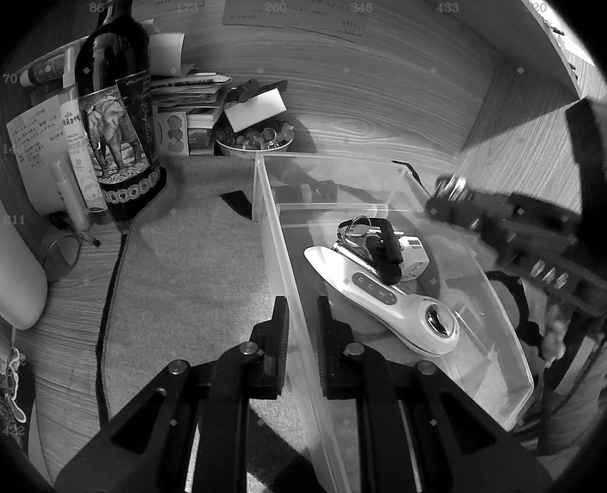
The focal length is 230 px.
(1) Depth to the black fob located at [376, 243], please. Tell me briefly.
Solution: Roughly 19.6 centimetres from the viewpoint.
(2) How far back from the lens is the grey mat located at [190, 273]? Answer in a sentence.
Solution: I'd estimate 18.1 centimetres.
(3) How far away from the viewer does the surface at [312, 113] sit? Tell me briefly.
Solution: Approximately 33.5 centimetres.
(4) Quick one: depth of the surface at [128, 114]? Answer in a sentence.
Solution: Its depth is about 12.1 centimetres.
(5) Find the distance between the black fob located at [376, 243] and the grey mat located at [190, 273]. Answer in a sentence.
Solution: I get 16.2 centimetres.
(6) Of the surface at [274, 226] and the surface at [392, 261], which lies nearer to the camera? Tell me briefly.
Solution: the surface at [274, 226]
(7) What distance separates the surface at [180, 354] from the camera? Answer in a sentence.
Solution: The depth is 13.7 centimetres.
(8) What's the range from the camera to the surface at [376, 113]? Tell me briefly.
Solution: Looks like 34.9 centimetres.
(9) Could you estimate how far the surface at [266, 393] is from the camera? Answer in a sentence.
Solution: It's about 6.4 centimetres away.
